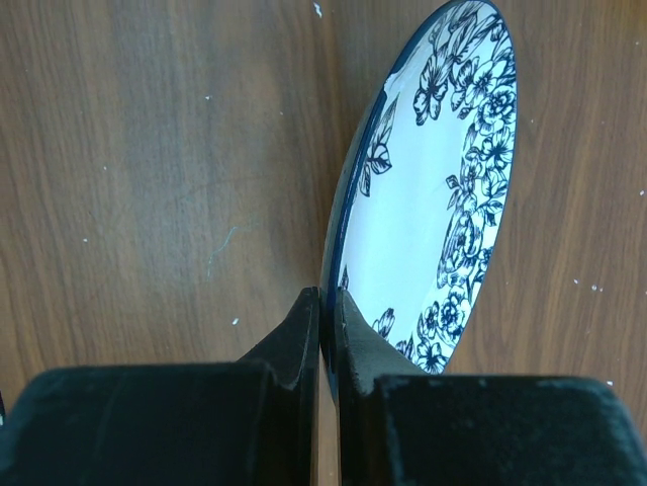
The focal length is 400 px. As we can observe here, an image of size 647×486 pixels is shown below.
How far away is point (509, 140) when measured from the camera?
0.852 ft

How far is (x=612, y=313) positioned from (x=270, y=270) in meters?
0.288

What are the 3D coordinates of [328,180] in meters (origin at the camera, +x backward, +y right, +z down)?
(-0.271, -0.002, -0.047)

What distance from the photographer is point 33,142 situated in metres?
0.239

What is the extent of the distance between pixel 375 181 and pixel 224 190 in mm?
135

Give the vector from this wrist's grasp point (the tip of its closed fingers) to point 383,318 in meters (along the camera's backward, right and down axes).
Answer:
(-0.057, 0.028, 0.018)

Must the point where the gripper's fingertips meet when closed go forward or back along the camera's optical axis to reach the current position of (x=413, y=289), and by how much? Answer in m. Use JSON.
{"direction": "forward", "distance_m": 0.086}

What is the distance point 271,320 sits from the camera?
28.7 cm

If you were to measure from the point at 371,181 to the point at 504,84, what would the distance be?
0.426ft

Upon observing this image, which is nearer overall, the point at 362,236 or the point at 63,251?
the point at 362,236

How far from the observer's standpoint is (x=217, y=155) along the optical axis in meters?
0.257

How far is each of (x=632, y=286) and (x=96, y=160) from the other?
41.7 centimetres

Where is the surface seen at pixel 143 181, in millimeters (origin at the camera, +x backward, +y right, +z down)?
(-253, -121, -43)

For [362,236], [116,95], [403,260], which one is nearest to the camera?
[362,236]

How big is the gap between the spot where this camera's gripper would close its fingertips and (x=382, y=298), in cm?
5.8

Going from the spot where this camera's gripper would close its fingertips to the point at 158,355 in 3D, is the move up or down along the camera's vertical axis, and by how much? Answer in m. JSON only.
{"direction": "down", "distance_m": 0.058}

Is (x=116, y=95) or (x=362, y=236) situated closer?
(x=362, y=236)

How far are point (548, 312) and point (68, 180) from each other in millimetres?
363

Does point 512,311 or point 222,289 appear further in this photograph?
point 512,311

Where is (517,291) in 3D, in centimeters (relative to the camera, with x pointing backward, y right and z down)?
(-31.3, 14.7, 3.3)

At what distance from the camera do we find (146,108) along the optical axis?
0.802 ft

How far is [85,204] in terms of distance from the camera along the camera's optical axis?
0.251 metres

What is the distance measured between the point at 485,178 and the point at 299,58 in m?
0.146

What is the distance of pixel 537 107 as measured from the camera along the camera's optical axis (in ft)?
0.929

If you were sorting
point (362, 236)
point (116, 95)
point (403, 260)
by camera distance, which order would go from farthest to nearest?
point (116, 95) → point (403, 260) → point (362, 236)

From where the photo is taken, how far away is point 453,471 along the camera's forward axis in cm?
2.9

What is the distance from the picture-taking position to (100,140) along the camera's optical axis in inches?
9.62
